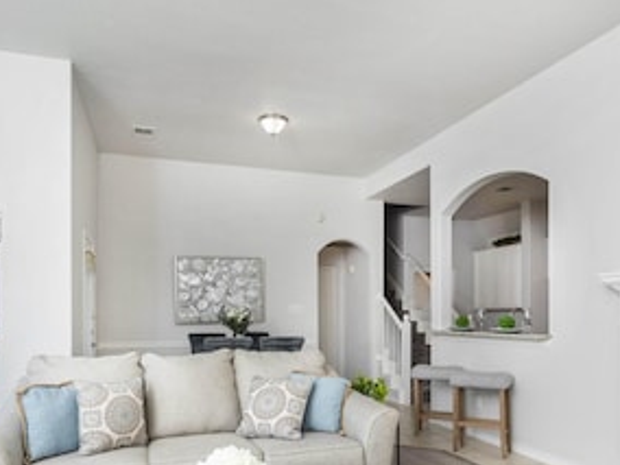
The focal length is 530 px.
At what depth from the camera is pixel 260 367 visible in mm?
3312

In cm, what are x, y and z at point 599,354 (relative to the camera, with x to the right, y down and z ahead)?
(198, 86, 356)

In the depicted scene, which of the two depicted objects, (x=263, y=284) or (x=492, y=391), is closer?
(x=492, y=391)

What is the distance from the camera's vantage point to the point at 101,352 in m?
6.05

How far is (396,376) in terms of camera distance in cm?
692

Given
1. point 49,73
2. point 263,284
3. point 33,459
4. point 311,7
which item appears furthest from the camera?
point 263,284

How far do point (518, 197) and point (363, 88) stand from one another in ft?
12.3

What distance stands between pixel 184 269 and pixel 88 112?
217 cm

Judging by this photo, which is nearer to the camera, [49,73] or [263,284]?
[49,73]

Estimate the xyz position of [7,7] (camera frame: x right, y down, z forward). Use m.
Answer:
(-1.83, -1.31, 3.46)

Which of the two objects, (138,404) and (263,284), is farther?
(263,284)

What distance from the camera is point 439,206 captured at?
17.9ft

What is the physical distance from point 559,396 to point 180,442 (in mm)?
2787

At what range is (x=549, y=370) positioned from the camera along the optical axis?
3.94 m

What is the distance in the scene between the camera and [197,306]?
258 inches

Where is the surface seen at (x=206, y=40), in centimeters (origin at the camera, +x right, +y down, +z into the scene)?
(-71, -125, 388)

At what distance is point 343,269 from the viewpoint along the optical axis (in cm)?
804

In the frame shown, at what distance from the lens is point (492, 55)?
4.05 meters

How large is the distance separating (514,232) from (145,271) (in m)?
5.38

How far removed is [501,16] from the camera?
3.56 meters

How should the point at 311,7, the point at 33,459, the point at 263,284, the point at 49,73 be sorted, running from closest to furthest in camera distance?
the point at 33,459 → the point at 311,7 → the point at 49,73 → the point at 263,284

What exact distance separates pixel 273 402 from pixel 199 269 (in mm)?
3894

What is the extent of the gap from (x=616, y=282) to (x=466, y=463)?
1.71 metres
